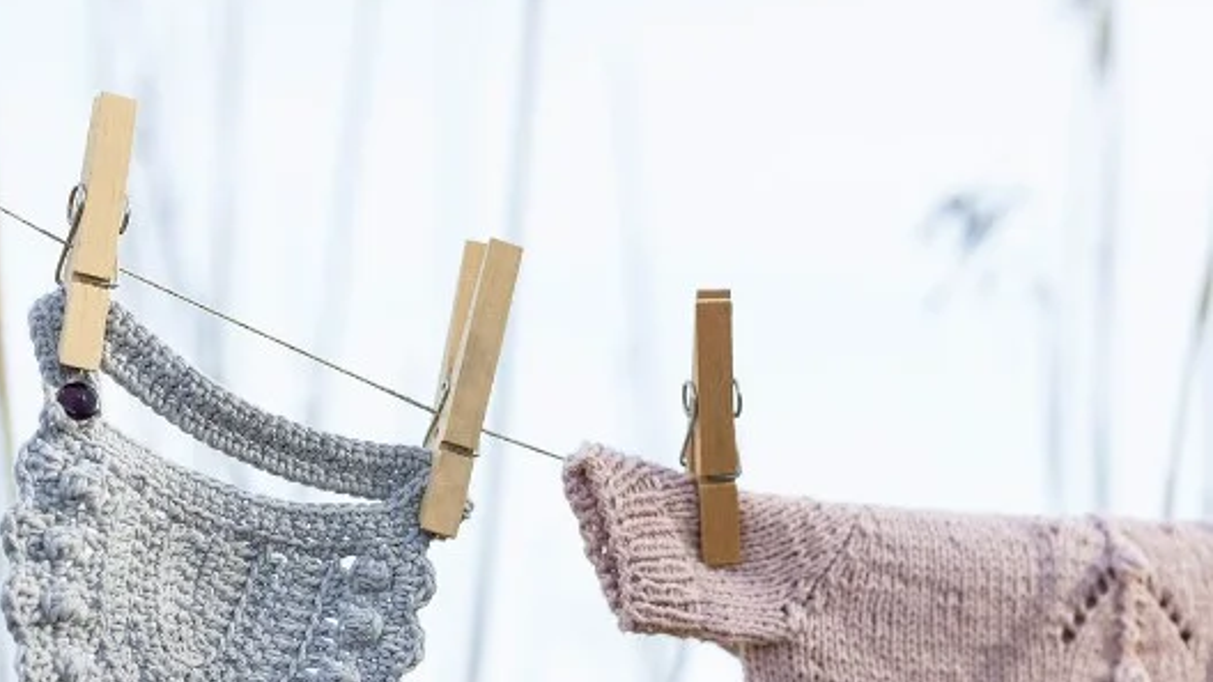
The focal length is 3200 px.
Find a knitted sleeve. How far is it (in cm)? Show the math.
Position in the image: (671, 552)
Endpoints: (573, 508), (819, 586)
Apparent size = √((819 - 573)² + (586 - 508)²) = 258 px
Real size ≈ 6.4 cm
Depth = focal length · real size / apparent size = 3200 · 6.4 / 258 = 79.4 cm
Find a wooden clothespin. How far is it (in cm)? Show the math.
Position in the image: (467, 380)
Endpoints: (437, 536), (495, 239)
Apparent size = √((495 - 437)² + (536 - 239)²) = 303 px
Real size ≈ 7.4 cm
Depth = focal length · real size / apparent size = 3200 · 7.4 / 303 = 78.2 cm
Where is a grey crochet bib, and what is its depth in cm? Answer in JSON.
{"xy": [210, 589], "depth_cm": 79.3}
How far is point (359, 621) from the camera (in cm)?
78.4
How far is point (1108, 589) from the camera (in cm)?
81.3
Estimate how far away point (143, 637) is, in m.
0.78
